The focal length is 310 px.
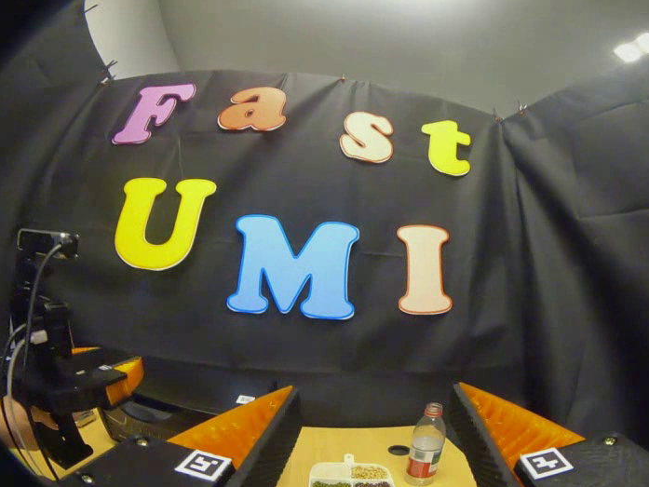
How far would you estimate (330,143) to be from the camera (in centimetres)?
92.3

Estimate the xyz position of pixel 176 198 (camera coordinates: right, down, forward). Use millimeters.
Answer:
(-455, -159, 825)

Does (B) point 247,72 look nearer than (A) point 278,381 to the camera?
No

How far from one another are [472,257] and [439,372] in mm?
415

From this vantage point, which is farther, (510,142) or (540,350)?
(510,142)

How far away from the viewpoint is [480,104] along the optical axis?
114.0 cm

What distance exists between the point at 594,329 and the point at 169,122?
1.53 m

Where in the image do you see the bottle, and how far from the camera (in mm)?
[425,457], 361 mm

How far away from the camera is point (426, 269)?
829mm

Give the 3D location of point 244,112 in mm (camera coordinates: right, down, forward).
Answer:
(-293, -513, 922)

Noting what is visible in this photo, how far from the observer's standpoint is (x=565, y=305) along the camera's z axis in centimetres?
64.4

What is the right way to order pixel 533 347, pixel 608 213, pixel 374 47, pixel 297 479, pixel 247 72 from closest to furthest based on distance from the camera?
pixel 297 479 → pixel 608 213 → pixel 533 347 → pixel 247 72 → pixel 374 47

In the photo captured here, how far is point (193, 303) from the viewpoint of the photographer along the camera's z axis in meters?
0.76

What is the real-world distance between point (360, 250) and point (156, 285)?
0.60 metres

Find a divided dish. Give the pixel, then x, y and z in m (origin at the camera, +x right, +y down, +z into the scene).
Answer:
(352,484), at (0.023, 0.474, 0.359)

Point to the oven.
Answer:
(167, 408)

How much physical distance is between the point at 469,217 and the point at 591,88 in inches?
31.37

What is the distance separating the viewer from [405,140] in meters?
0.97

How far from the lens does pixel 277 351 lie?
736 mm

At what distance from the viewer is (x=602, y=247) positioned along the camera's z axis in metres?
0.55
